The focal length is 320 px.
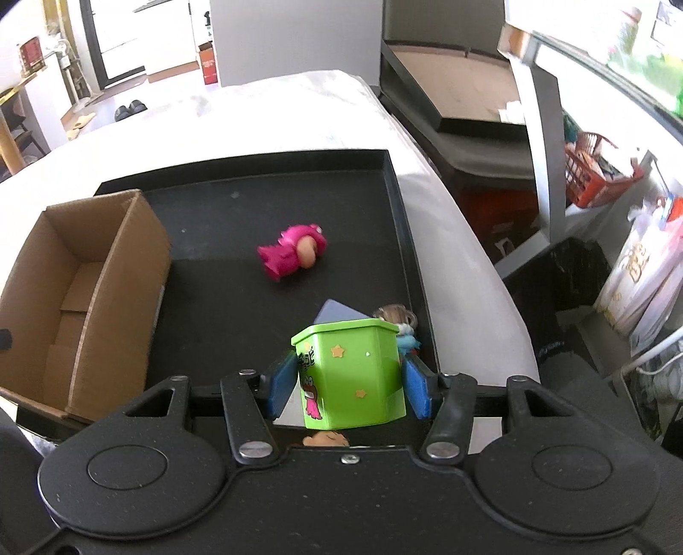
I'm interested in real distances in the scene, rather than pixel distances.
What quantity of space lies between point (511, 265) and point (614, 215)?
25.8cm

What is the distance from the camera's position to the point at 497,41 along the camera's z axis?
0.584m

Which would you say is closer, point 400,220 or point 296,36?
point 400,220

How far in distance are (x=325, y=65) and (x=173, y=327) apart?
56.46 inches

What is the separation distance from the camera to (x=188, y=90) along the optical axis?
1.531 meters

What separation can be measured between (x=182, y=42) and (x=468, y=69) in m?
2.189

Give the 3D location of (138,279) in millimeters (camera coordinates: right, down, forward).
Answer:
(-152, -1, 192)

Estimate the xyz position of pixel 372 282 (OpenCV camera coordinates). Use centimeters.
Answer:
(1.9, 0.1, 26.9)

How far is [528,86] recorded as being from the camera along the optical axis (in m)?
0.232

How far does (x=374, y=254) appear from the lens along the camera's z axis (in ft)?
0.936

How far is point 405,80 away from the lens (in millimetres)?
496

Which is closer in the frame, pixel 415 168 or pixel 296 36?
pixel 415 168

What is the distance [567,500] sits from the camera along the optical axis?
35 millimetres

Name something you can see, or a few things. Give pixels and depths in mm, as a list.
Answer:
- green tub (352,376): 112 mm

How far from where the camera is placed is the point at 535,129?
11.30 inches

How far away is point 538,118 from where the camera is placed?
262 millimetres

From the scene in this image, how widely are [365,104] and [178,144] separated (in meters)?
0.305

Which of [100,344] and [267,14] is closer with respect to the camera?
[100,344]
